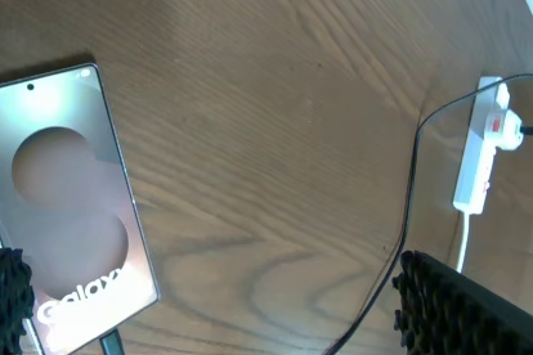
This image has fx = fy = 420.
* **side offset from the gripper to the phone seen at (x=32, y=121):** Left 10.2cm.
* **the phone forward offset from fingertips along the gripper's pointing direction:** 13.1cm.
